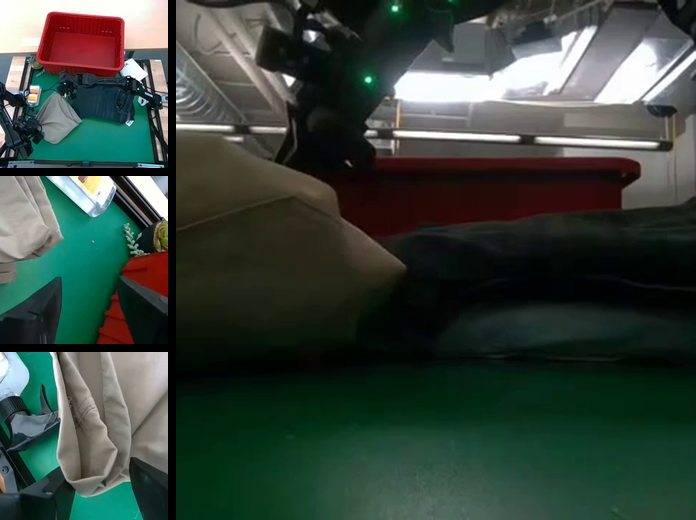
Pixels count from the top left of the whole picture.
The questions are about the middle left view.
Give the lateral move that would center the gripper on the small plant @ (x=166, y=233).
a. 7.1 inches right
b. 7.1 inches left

a. 7.1 inches right

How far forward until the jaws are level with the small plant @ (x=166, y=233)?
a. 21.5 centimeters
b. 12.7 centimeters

a. 21.5 centimeters

